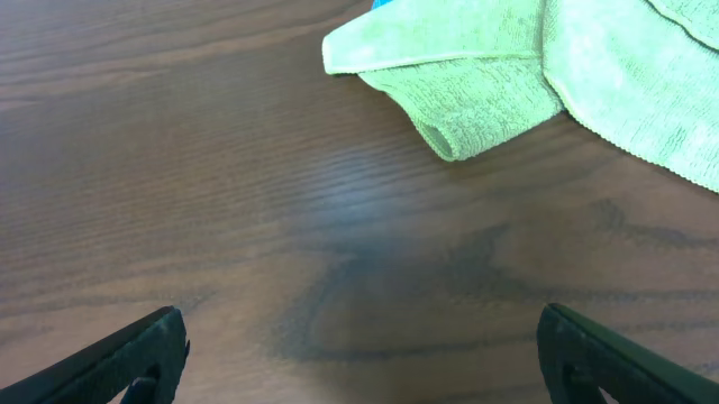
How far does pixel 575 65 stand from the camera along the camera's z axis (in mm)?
202

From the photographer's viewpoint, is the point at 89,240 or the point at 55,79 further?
the point at 55,79

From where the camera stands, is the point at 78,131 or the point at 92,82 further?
the point at 92,82

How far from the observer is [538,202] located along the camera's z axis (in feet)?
0.638

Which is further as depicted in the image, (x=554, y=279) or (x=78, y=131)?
(x=78, y=131)

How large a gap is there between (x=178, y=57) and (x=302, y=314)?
0.225 metres

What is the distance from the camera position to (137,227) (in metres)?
0.215

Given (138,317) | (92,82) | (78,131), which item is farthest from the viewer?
(92,82)

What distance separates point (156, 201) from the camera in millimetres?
222

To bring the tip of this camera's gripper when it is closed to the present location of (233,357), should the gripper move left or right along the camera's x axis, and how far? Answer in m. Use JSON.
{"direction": "left", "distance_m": 0.059}

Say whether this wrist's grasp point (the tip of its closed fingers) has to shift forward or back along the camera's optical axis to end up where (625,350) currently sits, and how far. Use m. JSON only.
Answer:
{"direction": "back", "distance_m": 0.027}

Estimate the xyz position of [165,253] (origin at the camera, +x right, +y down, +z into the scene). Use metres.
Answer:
(-0.108, 0.030, 0.205)

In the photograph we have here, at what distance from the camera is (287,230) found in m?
0.203

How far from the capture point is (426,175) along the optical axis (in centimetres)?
20.9

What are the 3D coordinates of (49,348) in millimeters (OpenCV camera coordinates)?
(-159, 77, 187)

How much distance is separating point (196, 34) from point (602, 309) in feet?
1.082

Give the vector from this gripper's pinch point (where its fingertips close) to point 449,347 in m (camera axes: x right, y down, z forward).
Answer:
(0.043, 0.033, 0.072)

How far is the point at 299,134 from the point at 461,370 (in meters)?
0.162

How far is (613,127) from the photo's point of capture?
0.204m

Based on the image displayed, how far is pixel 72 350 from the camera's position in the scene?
0.607 feet

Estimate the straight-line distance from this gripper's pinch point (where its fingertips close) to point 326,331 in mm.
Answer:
88

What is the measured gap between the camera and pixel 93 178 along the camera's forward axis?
0.235 meters

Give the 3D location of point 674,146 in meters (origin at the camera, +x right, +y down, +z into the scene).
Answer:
(0.171, -0.029, 0.194)

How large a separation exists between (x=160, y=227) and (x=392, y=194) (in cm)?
13.7

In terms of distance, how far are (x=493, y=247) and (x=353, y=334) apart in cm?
8.3

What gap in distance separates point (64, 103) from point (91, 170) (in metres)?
0.075

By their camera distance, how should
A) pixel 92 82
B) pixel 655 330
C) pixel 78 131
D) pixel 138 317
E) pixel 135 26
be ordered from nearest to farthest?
pixel 655 330, pixel 138 317, pixel 78 131, pixel 92 82, pixel 135 26
